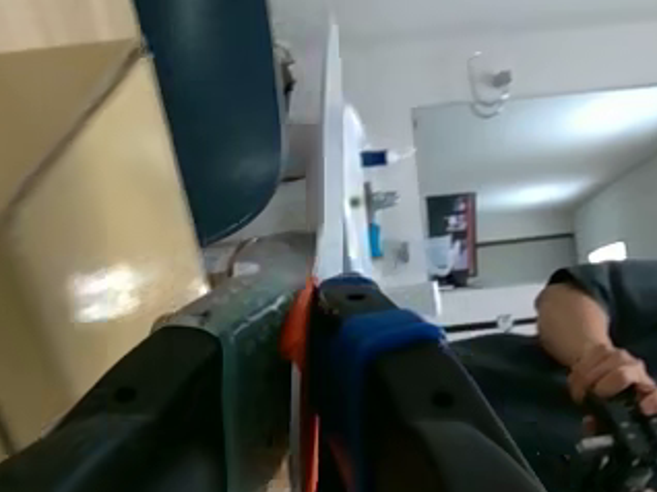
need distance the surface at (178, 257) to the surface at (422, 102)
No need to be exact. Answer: ~2.6 m
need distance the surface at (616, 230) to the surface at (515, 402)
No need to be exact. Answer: ~2.3 m
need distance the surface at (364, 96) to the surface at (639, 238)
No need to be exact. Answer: ~1.1 m
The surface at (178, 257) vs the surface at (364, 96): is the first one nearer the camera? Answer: yes
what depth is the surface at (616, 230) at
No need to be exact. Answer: ~3.1 m
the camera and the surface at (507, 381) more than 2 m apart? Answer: no
